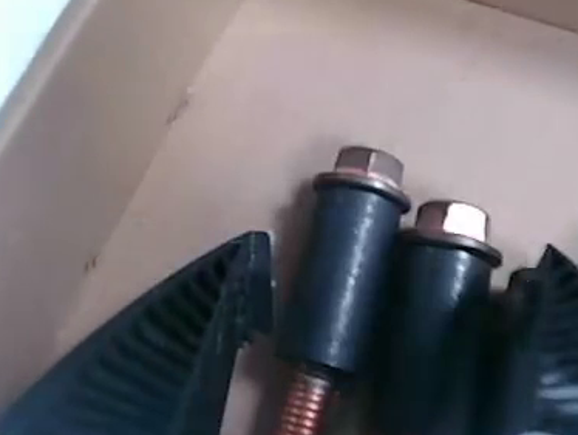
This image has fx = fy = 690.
Looking through the camera, the black sleeves at (353, 267) is about 135 millimeters away.
The actual distance between the copper-coloured bolt heads at (367, 163) and the black sleeves at (353, 267) is close to 21 millimeters.
The estimated depth of point (184, 428) from the camera is 91 millimeters.
Of point (33, 406) and point (50, 256), the camera is closer to point (33, 406).
The range from the camera to the copper-coloured bolt heads at (367, 163) is 140 millimeters.
Point (33, 406) and point (150, 30) sit about 85 millimeters from each other.
Measured from the camera, point (150, 30) is 148 millimeters away.
